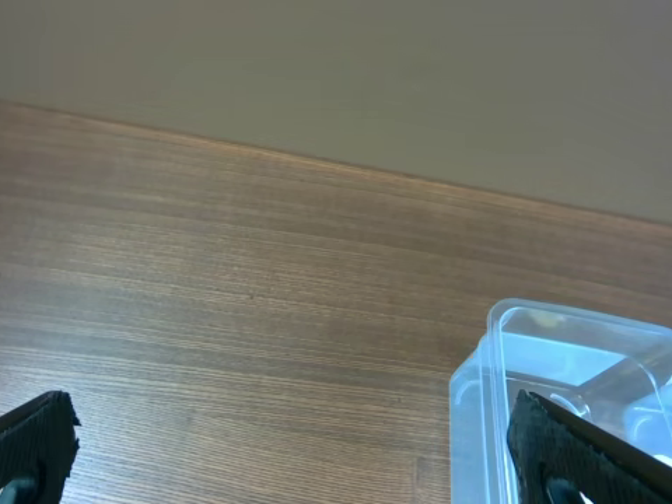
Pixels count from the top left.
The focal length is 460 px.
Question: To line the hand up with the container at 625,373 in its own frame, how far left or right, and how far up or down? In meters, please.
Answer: right by 0.236; down by 0.146

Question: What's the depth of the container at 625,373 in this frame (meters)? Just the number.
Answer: 0.321

